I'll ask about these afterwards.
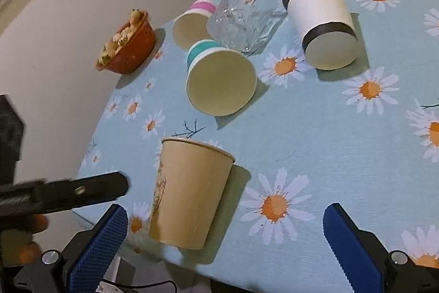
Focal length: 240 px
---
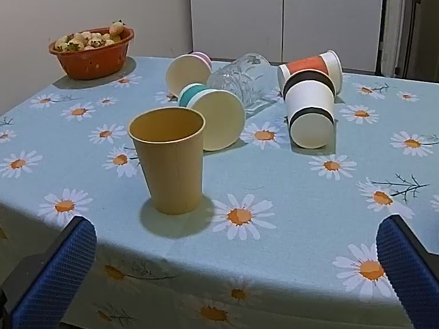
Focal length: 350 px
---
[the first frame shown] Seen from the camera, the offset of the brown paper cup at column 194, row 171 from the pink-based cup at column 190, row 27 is 0.03 m right, 0.20 m down and 0.15 m back.
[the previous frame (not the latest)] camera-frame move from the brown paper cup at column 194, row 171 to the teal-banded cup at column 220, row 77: 0.02 m right, 0.09 m up and 0.05 m forward
